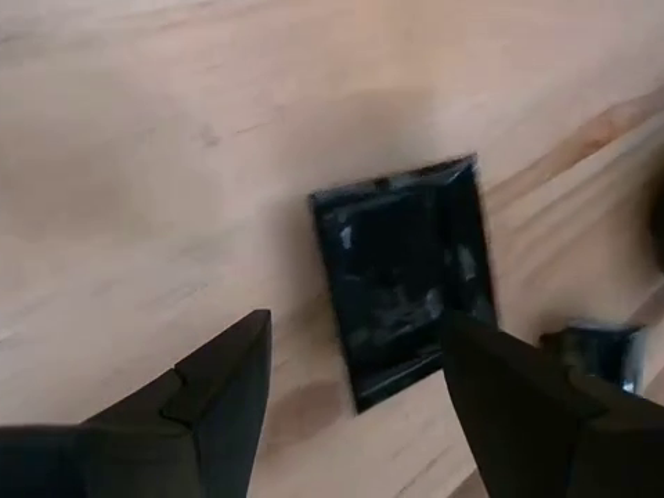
how far forward must the claw go to be level with the small glossy black square plate at <401, 237>
Report lengths in inches. Use a full sentence.
Answer:
Counting only the direction the gripper points, the small glossy black square plate at <401, 237> is ahead of the jaw tips by 1.2 inches.
Looking at the image, is the small glossy black square plate at <401, 237> situated on the gripper's left or right? Use a full sentence.
Answer:
Compared with the jaws, the small glossy black square plate at <401, 237> is off to the right.
